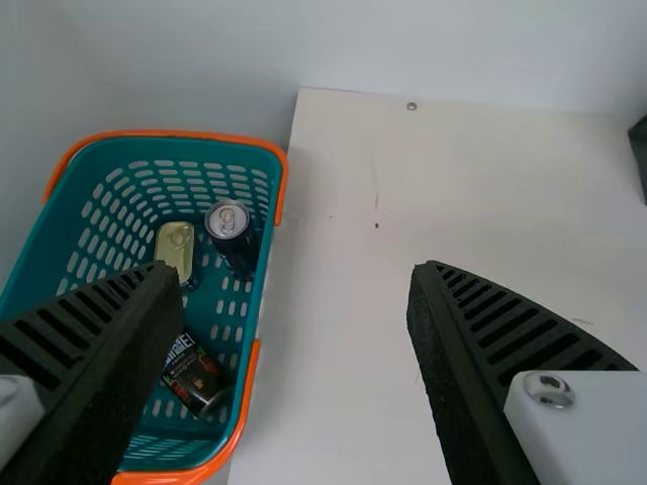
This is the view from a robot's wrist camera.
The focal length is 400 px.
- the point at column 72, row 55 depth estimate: 561mm.
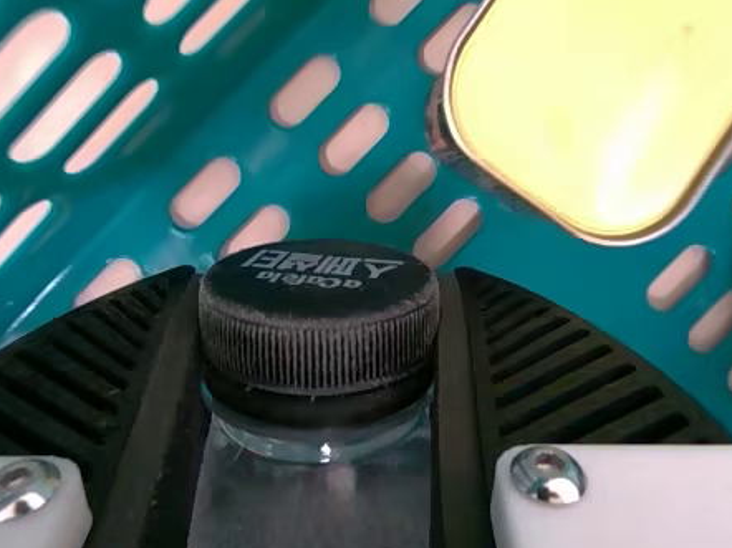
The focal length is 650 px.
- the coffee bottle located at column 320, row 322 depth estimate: 99mm.
